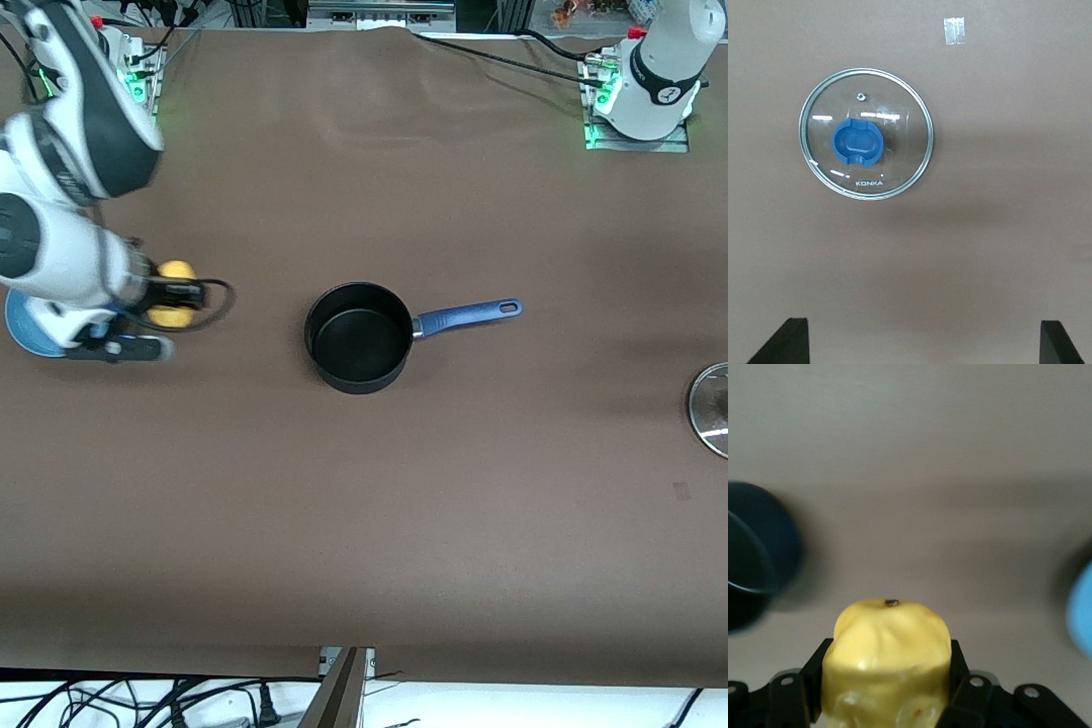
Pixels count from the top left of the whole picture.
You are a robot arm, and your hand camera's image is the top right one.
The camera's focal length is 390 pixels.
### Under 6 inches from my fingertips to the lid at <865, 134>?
no

